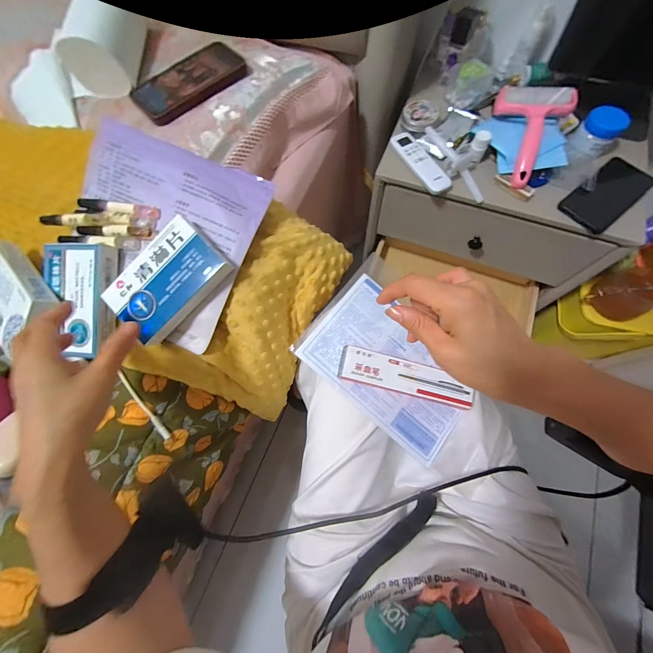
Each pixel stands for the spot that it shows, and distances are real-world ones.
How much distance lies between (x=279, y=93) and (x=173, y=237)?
308 mm

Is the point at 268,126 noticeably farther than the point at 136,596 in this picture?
Yes

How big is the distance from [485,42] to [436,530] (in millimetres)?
847

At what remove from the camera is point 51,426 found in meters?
0.209

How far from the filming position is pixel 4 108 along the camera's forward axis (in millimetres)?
476

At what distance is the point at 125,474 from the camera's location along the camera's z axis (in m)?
0.352

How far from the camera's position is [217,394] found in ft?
1.350

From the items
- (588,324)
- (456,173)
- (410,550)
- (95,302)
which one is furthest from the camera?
(588,324)

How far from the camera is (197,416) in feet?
1.321

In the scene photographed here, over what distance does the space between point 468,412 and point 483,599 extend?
0.176 metres

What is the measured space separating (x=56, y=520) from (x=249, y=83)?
21.97 inches

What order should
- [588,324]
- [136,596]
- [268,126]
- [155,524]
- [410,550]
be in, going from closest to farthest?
[136,596]
[155,524]
[410,550]
[268,126]
[588,324]

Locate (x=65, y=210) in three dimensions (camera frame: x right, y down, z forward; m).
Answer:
(-0.349, -0.156, 0.392)

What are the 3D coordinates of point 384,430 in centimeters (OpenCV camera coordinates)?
(6.9, 12.4, 35.0)

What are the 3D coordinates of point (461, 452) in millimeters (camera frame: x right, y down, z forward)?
(164, 152, 355)

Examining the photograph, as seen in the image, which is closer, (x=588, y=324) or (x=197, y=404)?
(x=197, y=404)

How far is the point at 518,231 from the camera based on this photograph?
770 millimetres

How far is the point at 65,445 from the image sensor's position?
0.688 ft

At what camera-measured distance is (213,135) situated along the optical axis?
1.373 feet

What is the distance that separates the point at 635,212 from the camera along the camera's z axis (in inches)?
18.58

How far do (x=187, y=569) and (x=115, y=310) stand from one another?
0.599 m

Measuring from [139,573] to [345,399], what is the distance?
23.8 cm
